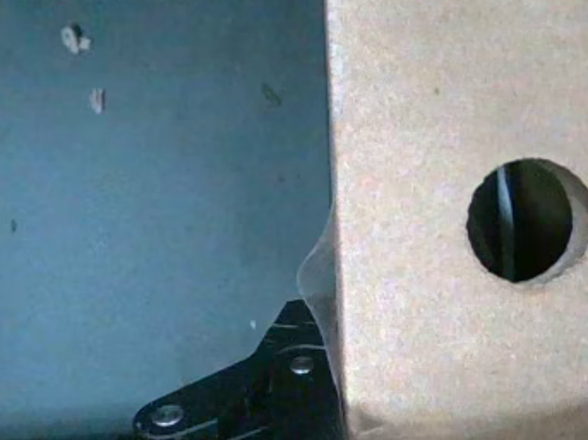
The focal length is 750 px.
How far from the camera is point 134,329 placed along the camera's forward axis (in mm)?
274

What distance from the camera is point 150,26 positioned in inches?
10.38

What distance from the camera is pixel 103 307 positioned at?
10.78 inches

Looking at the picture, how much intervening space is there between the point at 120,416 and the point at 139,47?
12.8 centimetres

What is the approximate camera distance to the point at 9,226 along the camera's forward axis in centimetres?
27.2

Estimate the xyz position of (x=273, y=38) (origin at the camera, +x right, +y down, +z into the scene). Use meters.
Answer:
(-0.006, -0.061, 0.263)

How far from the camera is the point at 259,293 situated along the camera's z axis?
270 millimetres

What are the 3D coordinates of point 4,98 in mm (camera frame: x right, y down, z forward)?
(-93, -39, 268)

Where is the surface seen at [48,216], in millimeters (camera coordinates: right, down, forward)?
(-81, -1, 271)

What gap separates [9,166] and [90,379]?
7.7 cm

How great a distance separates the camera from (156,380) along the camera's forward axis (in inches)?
10.82

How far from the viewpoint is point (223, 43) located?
263mm

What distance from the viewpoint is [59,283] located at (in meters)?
0.273

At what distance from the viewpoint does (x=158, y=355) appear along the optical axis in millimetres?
274
